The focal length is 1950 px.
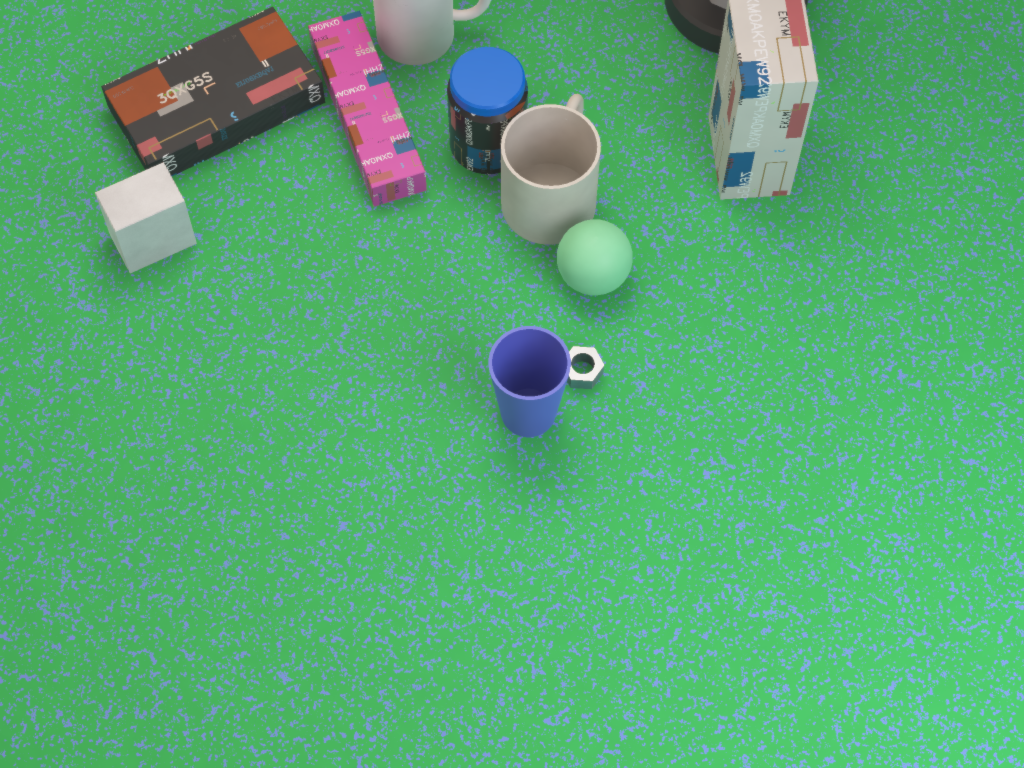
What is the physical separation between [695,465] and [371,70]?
0.478m

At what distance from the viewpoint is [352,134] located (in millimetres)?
1771

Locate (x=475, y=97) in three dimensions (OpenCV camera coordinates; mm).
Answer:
(-32, -249, 1698)

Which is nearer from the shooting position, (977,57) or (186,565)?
(186,565)

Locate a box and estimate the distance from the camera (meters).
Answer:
(367, 108), 1.783 meters

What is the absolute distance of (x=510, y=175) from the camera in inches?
66.46

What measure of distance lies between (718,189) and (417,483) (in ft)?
1.301

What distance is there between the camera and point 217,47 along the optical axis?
1.808 metres

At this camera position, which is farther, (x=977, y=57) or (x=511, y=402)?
(x=977, y=57)

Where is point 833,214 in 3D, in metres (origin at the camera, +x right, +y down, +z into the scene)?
(0.292, -0.154, 1.775)

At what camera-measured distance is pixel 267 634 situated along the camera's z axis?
1599 millimetres

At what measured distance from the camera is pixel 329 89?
1.819 m

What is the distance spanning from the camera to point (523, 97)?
67.66 inches

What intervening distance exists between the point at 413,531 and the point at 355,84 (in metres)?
0.432

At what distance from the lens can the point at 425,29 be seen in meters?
1.797

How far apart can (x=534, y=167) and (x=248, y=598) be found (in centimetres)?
47.9

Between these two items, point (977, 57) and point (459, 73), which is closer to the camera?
point (459, 73)

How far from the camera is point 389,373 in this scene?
1.703 metres
